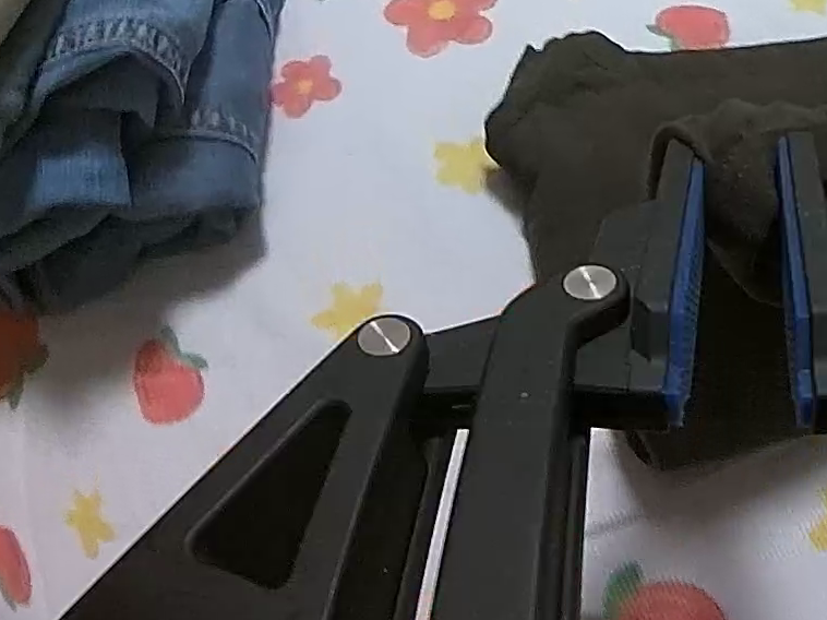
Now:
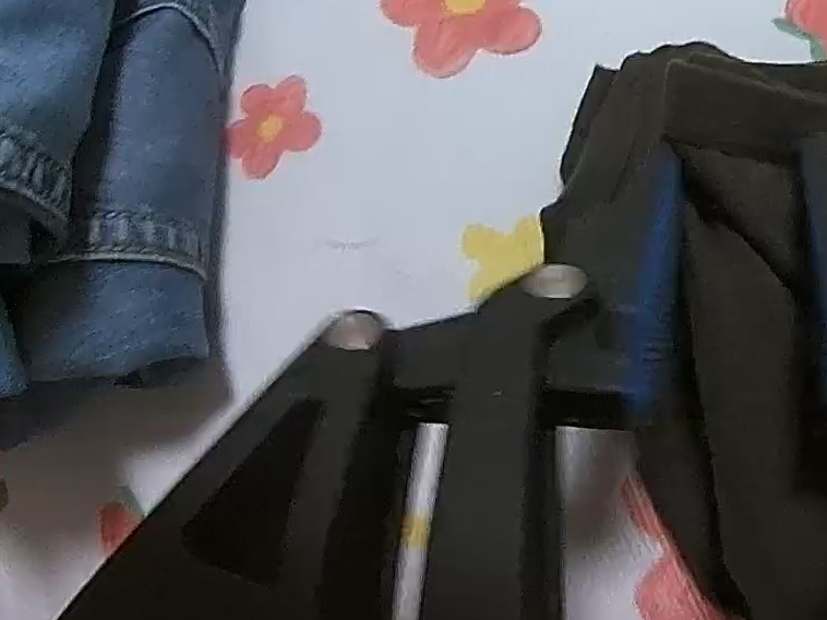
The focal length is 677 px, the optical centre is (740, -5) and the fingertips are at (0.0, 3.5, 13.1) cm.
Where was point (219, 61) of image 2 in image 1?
[272, 39]
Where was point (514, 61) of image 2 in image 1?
[474, 48]
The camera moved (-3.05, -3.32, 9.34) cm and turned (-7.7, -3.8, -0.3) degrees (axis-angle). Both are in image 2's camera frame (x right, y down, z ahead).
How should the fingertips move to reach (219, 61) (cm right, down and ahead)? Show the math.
In image 1: (272, 39)
Lens distortion: large, but it has little effect on this depth
Without the rotation = (272, 39) rotated by (7.7, 3.8, 0.3) degrees = (335, -54)
Shift in x = 335 − 219 = 116 px
Pixels from centre = 335 − 740 = -405 px
Depth = (focal length × move right − pixels from centre × move ahead) / shift = (677 × (-3.05) − (-405) × 9.34) / 116 = (-2064.85 − (-3782.7)) / 116 = 1717.85 / 116 = 14.8 cm
Right of the camera ≈ -14.6 cm
Down from the camera ≈ 1.8 cm
From the fingertips = (right, down, depth) − fingertips = (-14.6, 1.8, 14.8) − (0.0, 3.5, 13.1) = (-14.6, -1.7, 1.7) cm
Between the fingers? no
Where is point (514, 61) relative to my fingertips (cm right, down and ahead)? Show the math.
In image 1: (474, 48)
Lens distortion: small
Without the rotation = (474, 48) rotated by (7.7, 3.8, 0.3) degrees = (525, -45)
Shift in y = -45 − 61 = -106 px
Pixels from centre = -45 − (-5) = -40 px
Depth = (focal length × move down − pixels from centre × move ahead) / shift = (677 × (-3.32) − (-40) × 9.34) / (-106) = (-2247.64 − (-373.6)) / (-106) = -1874.04 / (-106) = 17.7 cm
Right of the camera ≈ -6.2 cm
Down from the camera ≈ 1.8 cm
From the fingertips = (right, down, depth) − fingertips = (-6.2, 1.8, 17.7) − (0.0, 3.5, 13.1) = (-6.2, -1.7, 4.6) cm
Between the fingers? no
